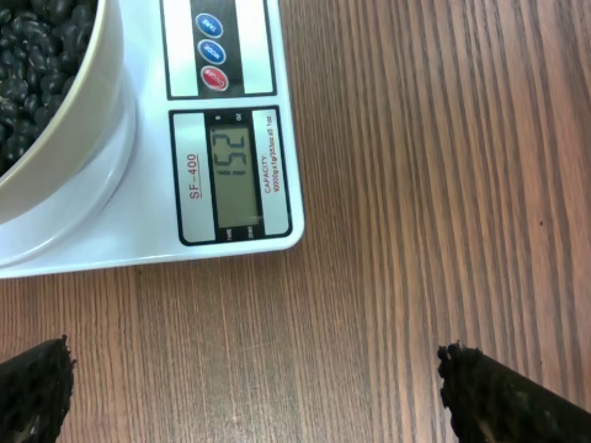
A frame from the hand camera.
Depth estimate for the point at (429, 51), please. Roughly is fine.
=> 9 inches.
Find the real distance, not the image one, between the point at (193, 323) and the point at (589, 353). Roughly is fine.
=> 8 inches.
ok so the point at (552, 411) and the point at (163, 267), which one is further away from the camera in this shot
=> The point at (163, 267).
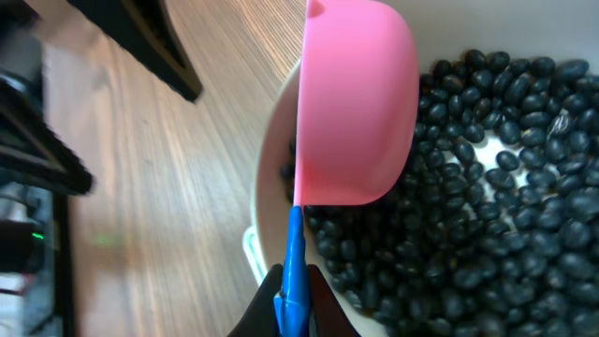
Depth estimate for the point at (314, 183), please. Roughly is fine.
=> 4 inches.
Find the real distance, not the image one, between the point at (407, 60) and the point at (314, 183). Roughly is fine.
=> 2 inches.
ok so the point at (407, 60) and the point at (51, 238), which one is further away from the camera in this shot
=> The point at (51, 238).
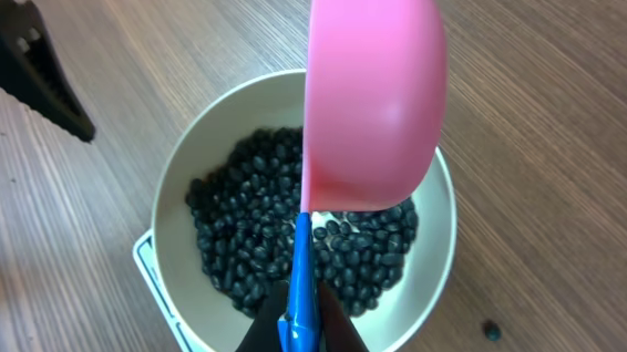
Depth estimate for the point at (479, 240), please. Roughly is fine.
=> 10 inches.
Find the real distance, not the image one, between the point at (359, 2) and the point at (271, 157). Roughly is fine.
=> 6 inches.
ok so the point at (39, 100) and the point at (108, 168), which one is further away from the camera in this shot
=> The point at (108, 168).
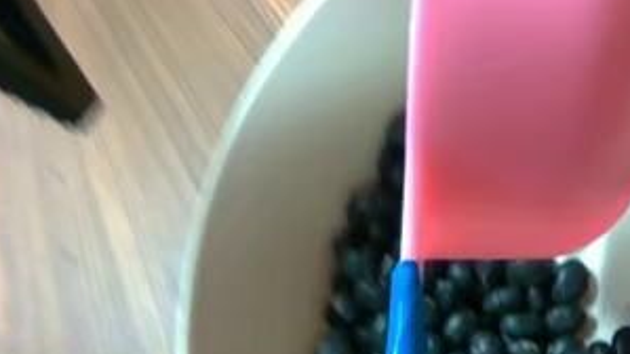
Depth estimate for the point at (447, 129), please. Roughly is fine.
=> 4 inches.
Find the real distance, not the image one, between the point at (384, 152) and the point at (584, 45). Roughly is fine.
=> 4 inches.
ok so the point at (340, 127) and the point at (584, 45), which one is further away from the camera in this shot
=> The point at (340, 127).
